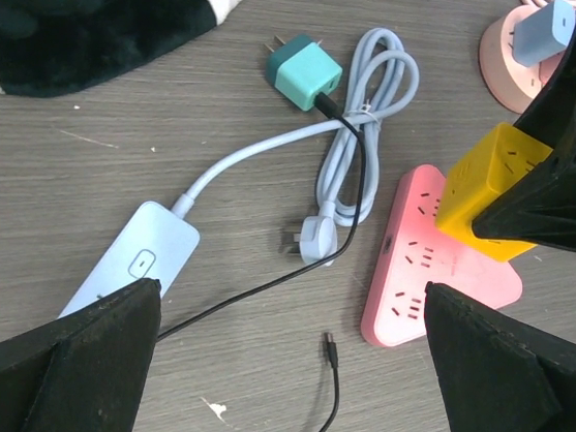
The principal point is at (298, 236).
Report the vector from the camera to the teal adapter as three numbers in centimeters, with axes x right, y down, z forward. (0.4, -12.1, 33.0)
